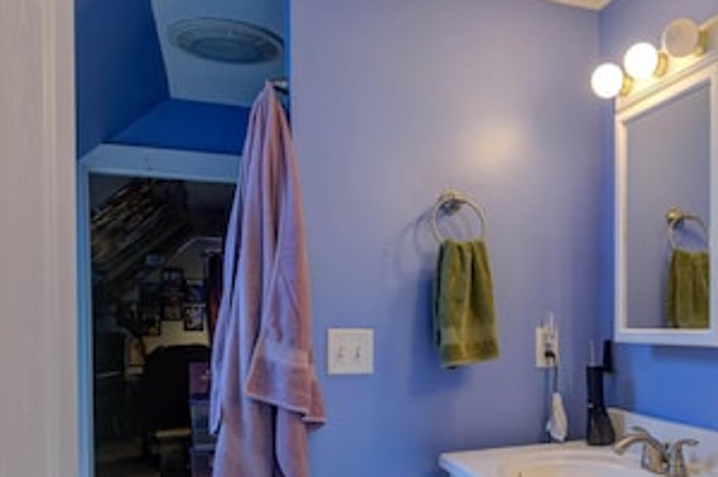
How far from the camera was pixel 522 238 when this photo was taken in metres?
2.03

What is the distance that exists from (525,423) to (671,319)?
0.60 metres

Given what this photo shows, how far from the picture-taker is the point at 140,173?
324 cm

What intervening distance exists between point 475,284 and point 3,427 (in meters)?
1.40

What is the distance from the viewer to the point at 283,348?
1737 millimetres

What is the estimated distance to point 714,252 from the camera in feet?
4.73

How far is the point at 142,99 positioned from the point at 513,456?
7.55 ft

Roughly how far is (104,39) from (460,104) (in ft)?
4.04

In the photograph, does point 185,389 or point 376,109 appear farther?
point 185,389

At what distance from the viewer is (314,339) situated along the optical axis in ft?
6.06

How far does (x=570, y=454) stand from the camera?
1722mm

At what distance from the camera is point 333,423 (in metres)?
1.82

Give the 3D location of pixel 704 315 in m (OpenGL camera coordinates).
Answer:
(0.87, -0.19, -1.47)

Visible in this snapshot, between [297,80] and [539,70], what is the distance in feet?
2.54

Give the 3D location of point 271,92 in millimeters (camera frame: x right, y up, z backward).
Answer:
(-212, 386, -1935)

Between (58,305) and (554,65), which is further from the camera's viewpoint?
(554,65)

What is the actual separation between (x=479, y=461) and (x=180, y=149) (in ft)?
7.27

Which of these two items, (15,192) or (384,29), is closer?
(15,192)

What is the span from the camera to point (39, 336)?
733 millimetres

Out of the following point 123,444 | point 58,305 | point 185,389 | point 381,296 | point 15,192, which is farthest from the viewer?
point 123,444

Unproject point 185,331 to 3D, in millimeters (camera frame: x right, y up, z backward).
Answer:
(-1952, -1160, -8115)

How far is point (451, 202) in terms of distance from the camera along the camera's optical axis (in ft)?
6.42

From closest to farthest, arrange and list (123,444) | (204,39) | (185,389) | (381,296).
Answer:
1. (381,296)
2. (204,39)
3. (185,389)
4. (123,444)
